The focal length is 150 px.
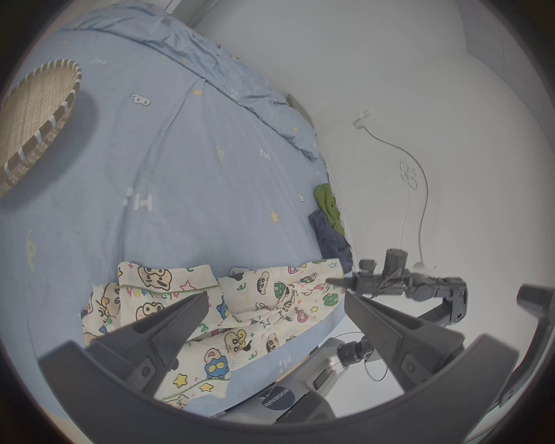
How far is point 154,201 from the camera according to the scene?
7.91 inches

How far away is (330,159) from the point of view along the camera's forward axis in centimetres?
118.3

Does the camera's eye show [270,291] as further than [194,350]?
Yes

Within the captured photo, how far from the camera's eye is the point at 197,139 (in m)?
0.30

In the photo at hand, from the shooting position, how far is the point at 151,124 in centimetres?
21.5

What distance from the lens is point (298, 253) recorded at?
18.79 inches

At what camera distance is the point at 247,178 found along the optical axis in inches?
15.70

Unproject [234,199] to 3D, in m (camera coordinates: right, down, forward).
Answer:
(-0.100, -0.053, 0.341)

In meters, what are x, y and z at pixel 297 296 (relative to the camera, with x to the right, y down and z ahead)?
(0.056, 0.201, 0.379)

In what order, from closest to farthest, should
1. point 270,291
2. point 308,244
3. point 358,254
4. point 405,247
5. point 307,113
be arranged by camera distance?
1. point 270,291
2. point 308,244
3. point 405,247
4. point 358,254
5. point 307,113

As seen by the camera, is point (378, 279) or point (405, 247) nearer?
point (378, 279)

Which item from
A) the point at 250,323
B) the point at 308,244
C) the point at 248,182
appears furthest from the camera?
the point at 308,244

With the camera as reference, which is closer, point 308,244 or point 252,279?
point 252,279

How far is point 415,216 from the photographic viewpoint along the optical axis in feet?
2.31

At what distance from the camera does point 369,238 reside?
879mm

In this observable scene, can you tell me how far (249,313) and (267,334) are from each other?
0.08 meters

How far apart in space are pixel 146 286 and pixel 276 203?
38.8 centimetres

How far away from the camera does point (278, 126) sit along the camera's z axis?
0.64m

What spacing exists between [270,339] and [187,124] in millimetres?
524

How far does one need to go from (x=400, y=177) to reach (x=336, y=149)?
575 mm

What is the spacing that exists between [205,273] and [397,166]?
1.20 meters

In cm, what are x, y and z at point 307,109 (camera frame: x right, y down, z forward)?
(35.5, -131.6, 148.8)

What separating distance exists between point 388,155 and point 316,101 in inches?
42.82
